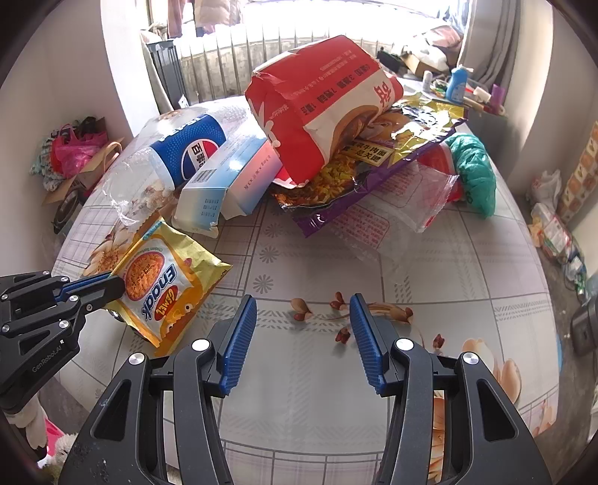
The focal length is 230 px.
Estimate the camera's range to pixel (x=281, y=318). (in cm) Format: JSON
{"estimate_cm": 14.3}
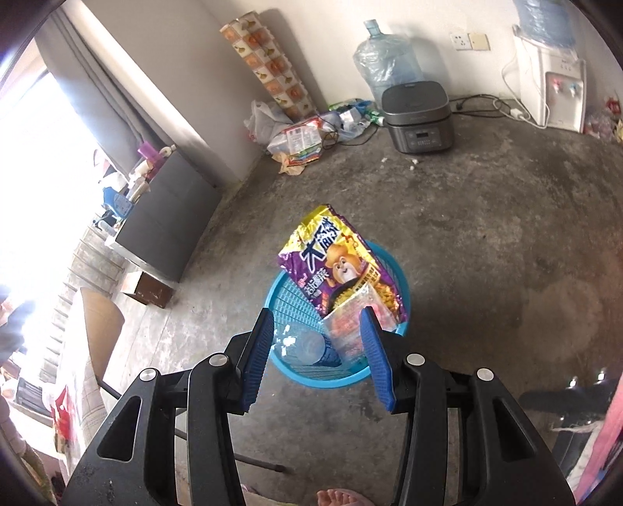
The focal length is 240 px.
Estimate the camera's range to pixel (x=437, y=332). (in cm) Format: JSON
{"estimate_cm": 45.0}
